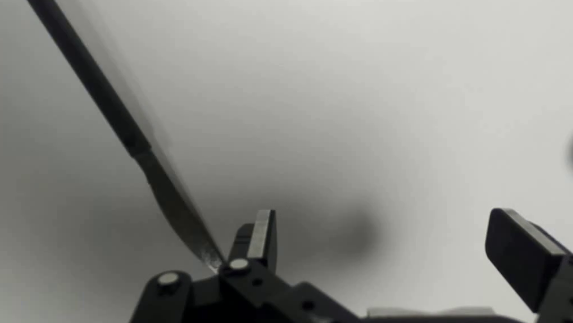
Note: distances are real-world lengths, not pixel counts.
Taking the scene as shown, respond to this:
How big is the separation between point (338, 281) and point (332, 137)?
0.362 ft

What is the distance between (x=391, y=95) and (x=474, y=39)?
0.06 m

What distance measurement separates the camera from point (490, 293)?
0.30m

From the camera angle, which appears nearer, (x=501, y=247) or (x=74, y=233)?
(x=501, y=247)

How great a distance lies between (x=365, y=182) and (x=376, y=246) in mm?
50

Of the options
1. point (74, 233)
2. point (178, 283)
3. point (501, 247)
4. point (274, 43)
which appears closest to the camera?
point (178, 283)

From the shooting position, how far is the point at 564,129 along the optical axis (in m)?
0.26

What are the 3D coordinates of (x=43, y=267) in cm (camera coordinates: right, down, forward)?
(-16.5, 7.2, 29.0)

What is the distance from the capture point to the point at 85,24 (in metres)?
0.23

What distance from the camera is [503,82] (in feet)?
0.81

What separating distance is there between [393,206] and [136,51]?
18.3 centimetres

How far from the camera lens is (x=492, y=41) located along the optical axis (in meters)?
0.24

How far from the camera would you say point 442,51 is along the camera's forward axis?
239mm

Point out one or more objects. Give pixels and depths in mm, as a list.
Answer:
- knife (114, 114): 244 mm

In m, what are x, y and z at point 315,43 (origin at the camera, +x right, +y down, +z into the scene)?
(0.017, -0.066, 0.238)

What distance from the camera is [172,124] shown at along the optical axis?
10.02 inches

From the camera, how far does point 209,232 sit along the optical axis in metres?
0.28

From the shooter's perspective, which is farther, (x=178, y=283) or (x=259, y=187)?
(x=259, y=187)
